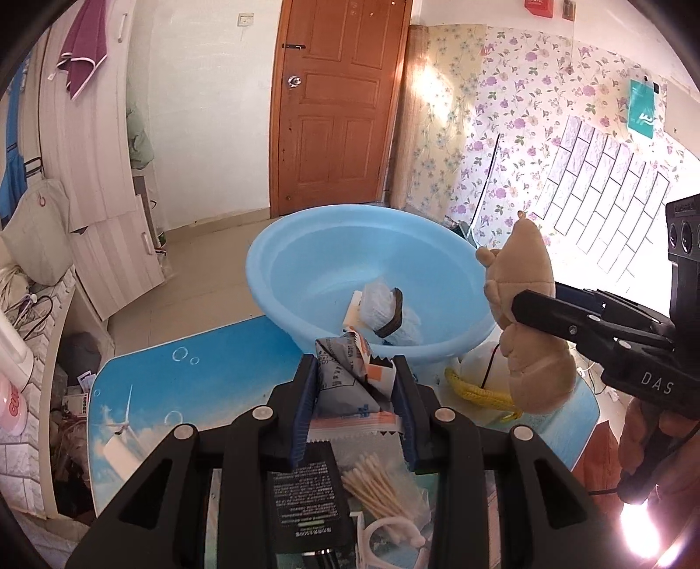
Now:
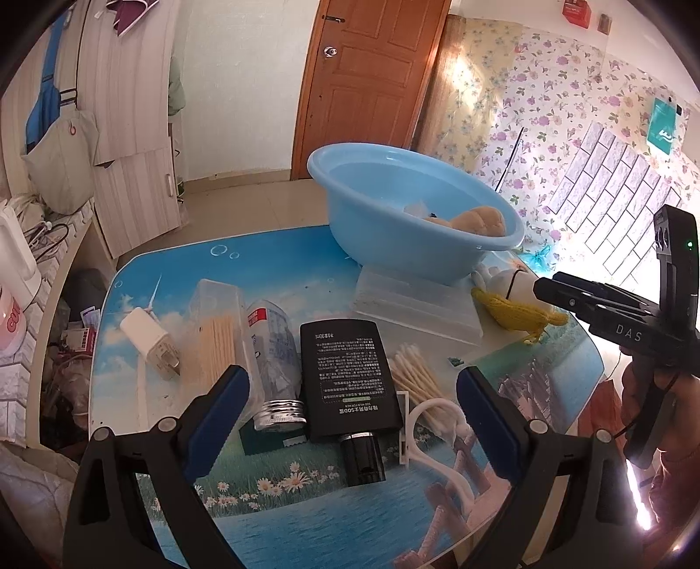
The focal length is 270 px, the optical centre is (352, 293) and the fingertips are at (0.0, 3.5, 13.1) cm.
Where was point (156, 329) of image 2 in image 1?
[131, 459]
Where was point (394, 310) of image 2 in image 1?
[348, 429]
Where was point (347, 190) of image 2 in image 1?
[278, 310]
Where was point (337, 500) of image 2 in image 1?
out of view
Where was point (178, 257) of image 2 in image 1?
[144, 363]
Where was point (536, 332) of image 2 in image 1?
[514, 412]
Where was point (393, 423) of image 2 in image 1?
[347, 541]
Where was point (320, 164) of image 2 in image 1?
[257, 263]
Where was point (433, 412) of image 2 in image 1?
[389, 525]
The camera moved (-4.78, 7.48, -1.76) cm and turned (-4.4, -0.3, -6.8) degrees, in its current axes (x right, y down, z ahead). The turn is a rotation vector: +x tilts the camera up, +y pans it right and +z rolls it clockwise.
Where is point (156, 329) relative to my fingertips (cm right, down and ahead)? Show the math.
In image 1: (131, 459)
Lens distortion: too large to triangulate
Depth ~ 14.9 cm
Right of the camera ~ -13.5 cm
Down from the camera ~ 2.5 cm
From the fingertips = (right, down, depth) - fingertips = (-13.5, 2.5, 14.9) - (0.0, 3.5, 13.1) = (-13.5, -1.0, 1.8) cm
Is that point where the fingertips would close? no
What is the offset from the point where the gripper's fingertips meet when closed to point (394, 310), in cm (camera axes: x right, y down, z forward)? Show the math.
In image 1: (348, 429)
Lens distortion: too large to triangulate
Depth ~ 21.2 cm
Right of the camera = (x - centre x) * depth / focal length = (394 - 352) * 21.2 / 270 = 3.3 cm
Down from the camera = (y - centre y) * depth / focal length = (310 - 293) * 21.2 / 270 = 1.3 cm
From the fingertips = (right, down, depth) - fingertips = (3.3, 1.3, 21.2) - (0.0, 3.5, 13.1) = (3.3, -2.2, 8.1) cm
Is that point where the fingertips would close? no
